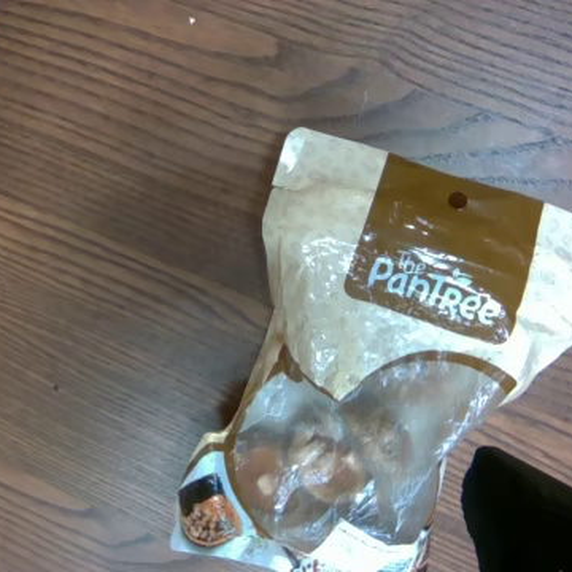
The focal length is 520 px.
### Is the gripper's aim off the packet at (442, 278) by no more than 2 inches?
No.

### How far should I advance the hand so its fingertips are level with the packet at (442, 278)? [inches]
4.7 inches.

